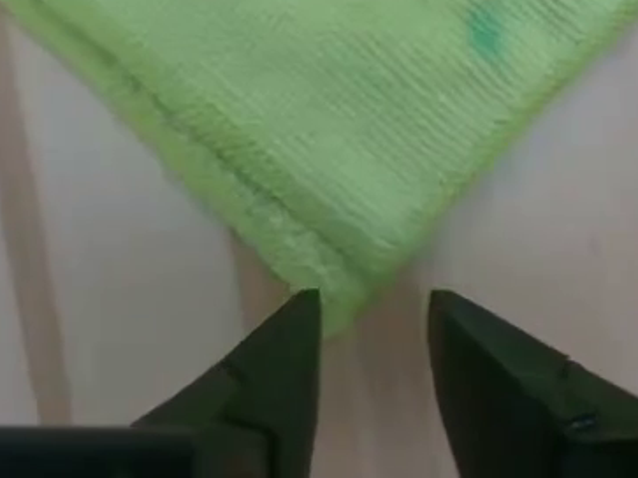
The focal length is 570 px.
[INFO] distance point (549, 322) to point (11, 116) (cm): 11
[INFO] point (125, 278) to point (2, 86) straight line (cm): 4
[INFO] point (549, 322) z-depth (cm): 12
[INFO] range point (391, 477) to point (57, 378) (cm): 7
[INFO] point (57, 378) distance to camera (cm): 11
